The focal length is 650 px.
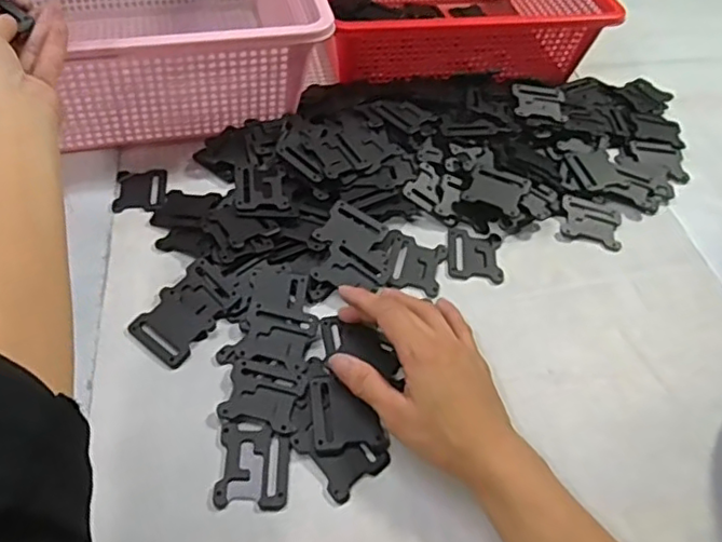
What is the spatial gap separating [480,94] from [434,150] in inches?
3.44

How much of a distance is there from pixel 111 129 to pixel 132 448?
0.302m

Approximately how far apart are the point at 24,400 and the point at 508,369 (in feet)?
1.073

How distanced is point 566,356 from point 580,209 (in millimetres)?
154

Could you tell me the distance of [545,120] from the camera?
62.2 cm

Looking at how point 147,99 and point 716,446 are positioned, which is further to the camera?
point 147,99

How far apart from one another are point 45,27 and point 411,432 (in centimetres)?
35.3

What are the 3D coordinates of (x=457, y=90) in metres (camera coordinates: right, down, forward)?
(0.094, -0.179, 0.622)

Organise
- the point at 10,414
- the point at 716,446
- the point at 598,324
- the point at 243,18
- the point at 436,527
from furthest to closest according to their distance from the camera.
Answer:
the point at 243,18 > the point at 598,324 > the point at 716,446 > the point at 436,527 > the point at 10,414

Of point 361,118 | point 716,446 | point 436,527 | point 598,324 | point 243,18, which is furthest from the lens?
point 243,18

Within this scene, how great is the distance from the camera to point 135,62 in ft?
1.653

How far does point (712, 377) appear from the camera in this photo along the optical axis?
482 mm

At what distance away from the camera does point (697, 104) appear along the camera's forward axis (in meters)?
0.717

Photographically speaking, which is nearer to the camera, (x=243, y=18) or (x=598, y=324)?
(x=598, y=324)

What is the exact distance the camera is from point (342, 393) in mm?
440

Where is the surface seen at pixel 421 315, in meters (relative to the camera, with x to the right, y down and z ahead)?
(0.041, 0.029, 0.457)

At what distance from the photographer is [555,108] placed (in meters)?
0.628

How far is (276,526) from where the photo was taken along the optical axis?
0.395m

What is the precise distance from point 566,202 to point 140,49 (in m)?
0.387

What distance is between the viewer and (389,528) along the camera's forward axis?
40.1 cm

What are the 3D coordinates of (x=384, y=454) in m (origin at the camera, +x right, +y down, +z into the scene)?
(0.014, 0.112, 0.426)

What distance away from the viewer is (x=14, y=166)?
0.305 m
